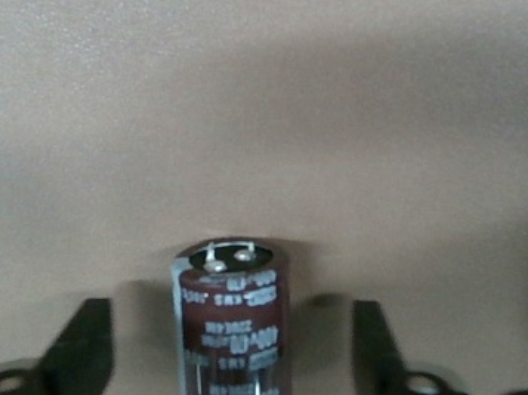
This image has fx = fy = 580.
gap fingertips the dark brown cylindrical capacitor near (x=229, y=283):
1.8 inches.
